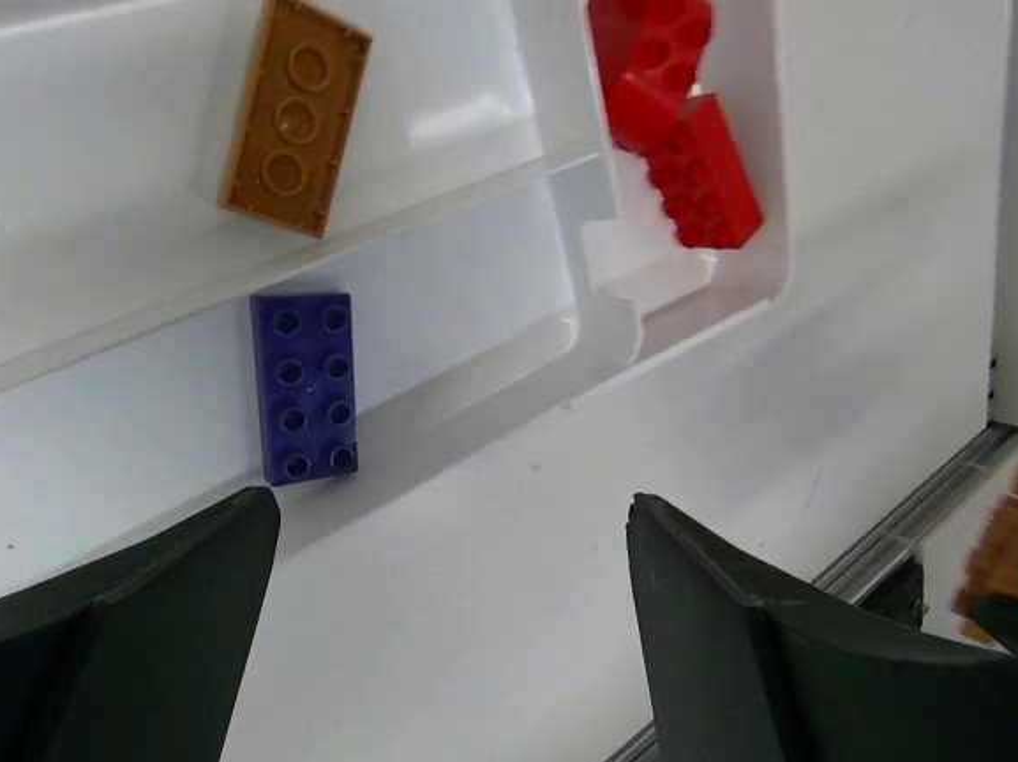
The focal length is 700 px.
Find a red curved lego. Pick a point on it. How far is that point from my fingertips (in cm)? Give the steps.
Where the fingertips would meet: pixel (442, 507), depth ≈ 14.9 cm
Red curved lego: pixel (696, 166), depth ≈ 28.2 cm
Ahead = object depth - fingertip depth = 28.2 - 14.9 = 13.3 cm
Right of the fingertips ≈ 9.8 cm
Down from the fingertips ≈ -12.4 cm
Distance = √(ahead² + right² + down²) = √(13.3² + 9.8² + (-12.4)²) = 20.7 cm
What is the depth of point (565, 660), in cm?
35.4
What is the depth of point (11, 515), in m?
0.20
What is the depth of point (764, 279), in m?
0.32
